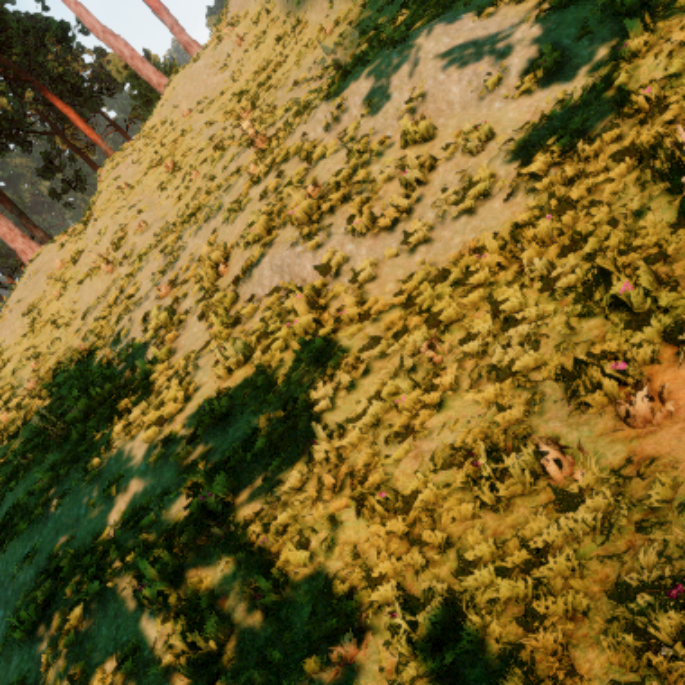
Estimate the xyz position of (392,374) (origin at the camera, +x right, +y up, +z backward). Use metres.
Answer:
(0.59, -0.43, -7.09)

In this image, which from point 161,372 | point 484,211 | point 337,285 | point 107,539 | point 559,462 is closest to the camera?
point 559,462

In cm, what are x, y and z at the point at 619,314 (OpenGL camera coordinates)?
(274, 23, -591)

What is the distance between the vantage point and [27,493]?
10590mm

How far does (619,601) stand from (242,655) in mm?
3471

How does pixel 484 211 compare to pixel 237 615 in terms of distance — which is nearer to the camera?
pixel 237 615

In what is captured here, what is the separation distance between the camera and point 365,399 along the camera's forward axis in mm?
6989

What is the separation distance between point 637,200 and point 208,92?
20.9 m

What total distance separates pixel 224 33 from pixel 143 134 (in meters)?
5.21

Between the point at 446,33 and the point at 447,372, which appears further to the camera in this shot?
the point at 446,33

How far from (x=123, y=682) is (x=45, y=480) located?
527 centimetres

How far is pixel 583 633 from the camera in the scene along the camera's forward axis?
12.3 ft

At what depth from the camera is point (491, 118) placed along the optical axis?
33.0ft

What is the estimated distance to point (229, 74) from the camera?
24.1m

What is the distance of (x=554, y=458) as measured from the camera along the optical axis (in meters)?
4.97

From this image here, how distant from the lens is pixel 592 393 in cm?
524

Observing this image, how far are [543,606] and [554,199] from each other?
224 inches

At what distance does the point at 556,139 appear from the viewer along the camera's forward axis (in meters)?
8.67

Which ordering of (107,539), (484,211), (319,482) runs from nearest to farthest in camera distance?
1. (319,482)
2. (107,539)
3. (484,211)

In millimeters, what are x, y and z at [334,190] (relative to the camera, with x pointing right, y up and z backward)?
(-171, 2661, -11017)

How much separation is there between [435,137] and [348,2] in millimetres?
12470

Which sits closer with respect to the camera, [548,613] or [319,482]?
[548,613]

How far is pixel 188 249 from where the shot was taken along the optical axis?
49.9 ft
